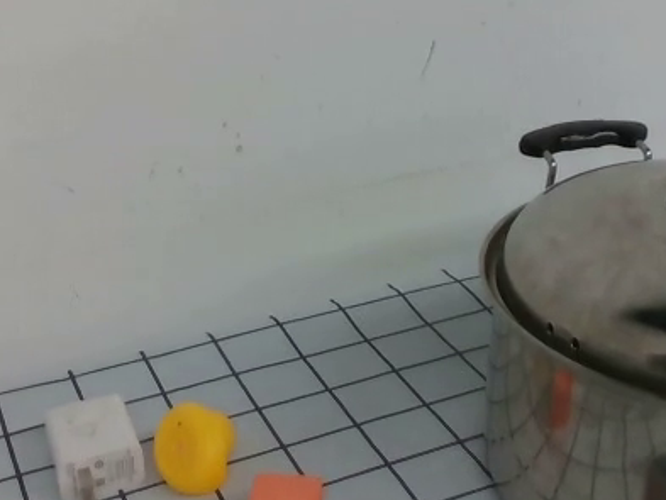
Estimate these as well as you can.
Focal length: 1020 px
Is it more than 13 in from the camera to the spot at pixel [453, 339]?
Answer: Yep.
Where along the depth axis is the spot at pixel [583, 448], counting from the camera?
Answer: Estimated at 19 in.
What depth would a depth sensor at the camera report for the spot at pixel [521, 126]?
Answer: It's about 31 in away.
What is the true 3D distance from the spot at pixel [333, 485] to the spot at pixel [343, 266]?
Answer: I'd say 9 in.
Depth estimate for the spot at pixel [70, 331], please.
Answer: Looks like 27 in.
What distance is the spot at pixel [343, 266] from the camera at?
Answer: About 30 in from the camera.
